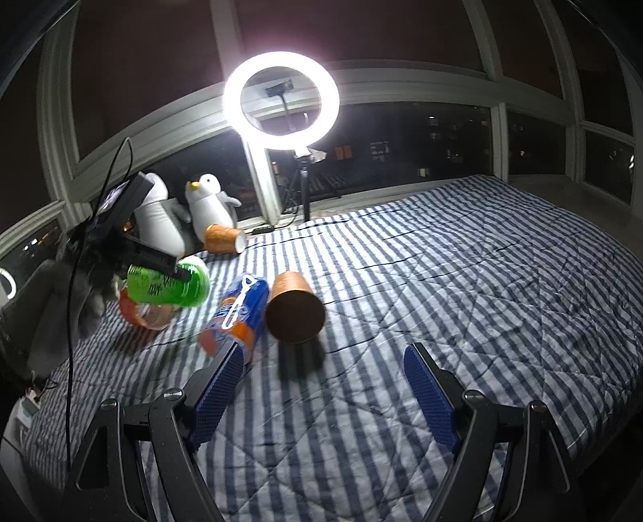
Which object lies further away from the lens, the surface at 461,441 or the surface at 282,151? surface at 282,151
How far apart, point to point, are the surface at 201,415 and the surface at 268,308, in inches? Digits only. 8.2
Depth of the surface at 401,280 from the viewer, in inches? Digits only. 14.4
